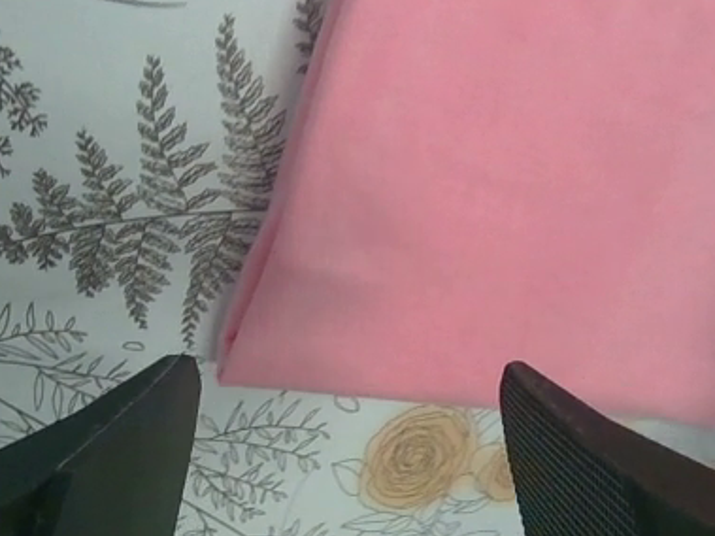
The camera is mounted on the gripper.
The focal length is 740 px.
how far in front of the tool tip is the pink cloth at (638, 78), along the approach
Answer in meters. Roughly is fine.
0.07
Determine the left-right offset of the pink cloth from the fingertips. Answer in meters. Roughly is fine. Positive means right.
0.07
